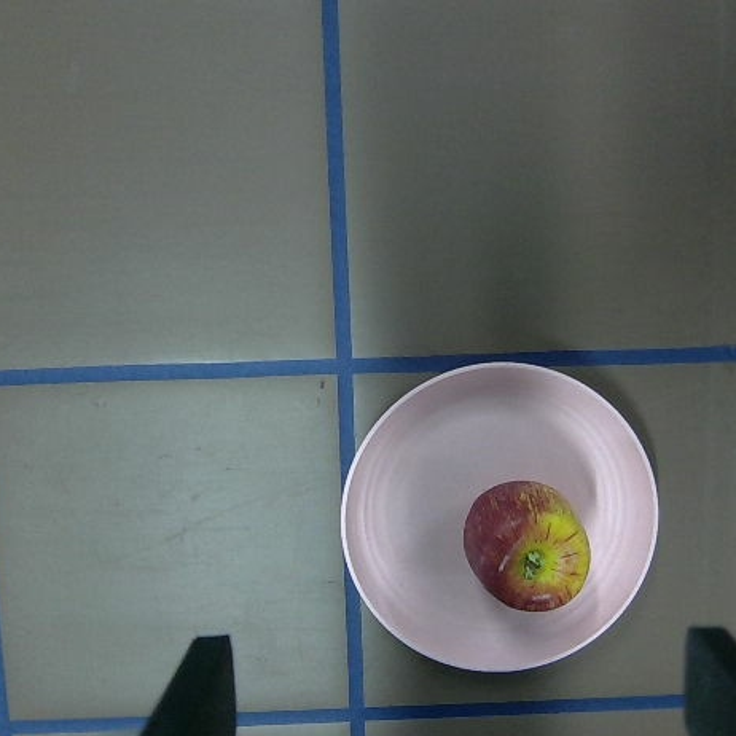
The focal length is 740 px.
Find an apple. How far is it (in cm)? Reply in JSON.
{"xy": [524, 534], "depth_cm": 41.2}
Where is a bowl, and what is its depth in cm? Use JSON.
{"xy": [481, 426], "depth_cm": 47.0}
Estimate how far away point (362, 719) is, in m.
0.501
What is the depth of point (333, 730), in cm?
50.2
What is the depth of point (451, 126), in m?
0.452
